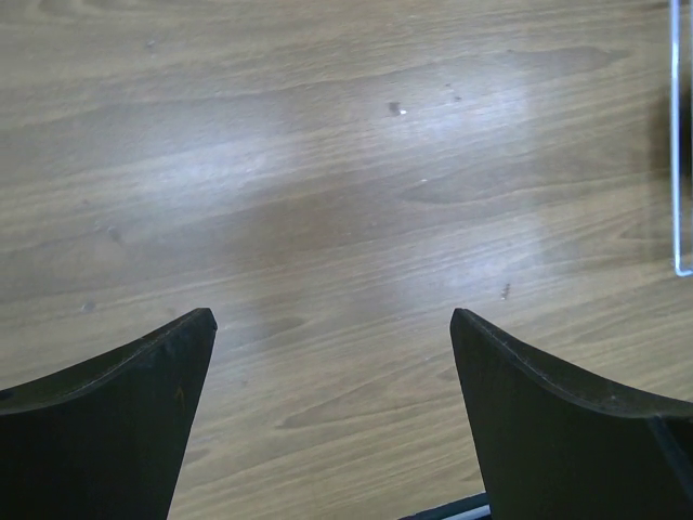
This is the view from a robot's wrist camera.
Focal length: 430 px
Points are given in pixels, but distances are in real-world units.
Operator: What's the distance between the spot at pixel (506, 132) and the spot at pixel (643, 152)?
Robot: 11.5 centimeters
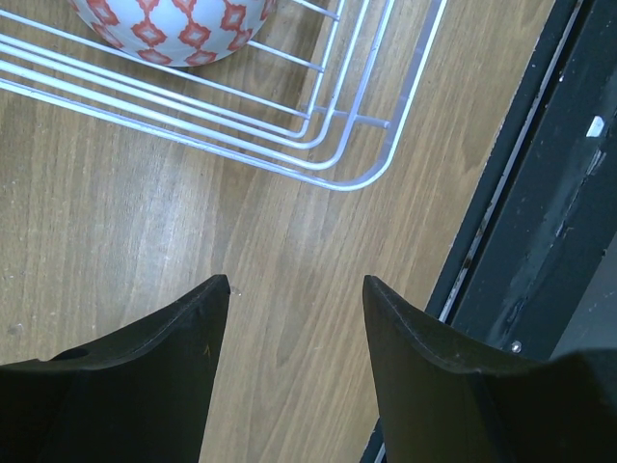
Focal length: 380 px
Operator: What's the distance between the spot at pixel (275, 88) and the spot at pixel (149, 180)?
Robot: 10.3 centimeters
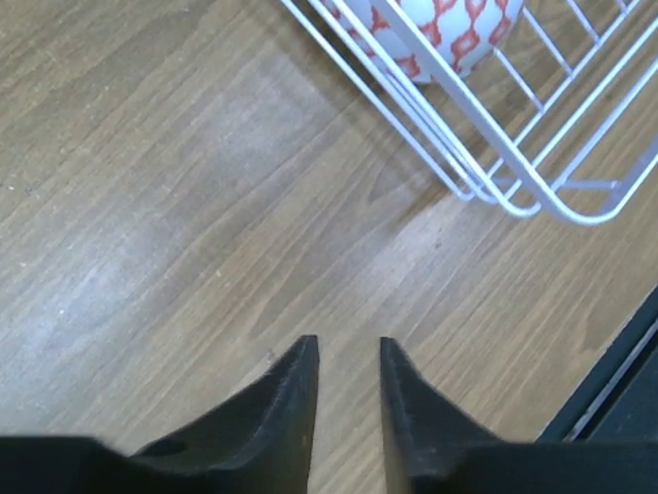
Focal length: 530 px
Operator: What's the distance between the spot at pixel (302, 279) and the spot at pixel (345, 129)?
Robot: 8.6 centimeters
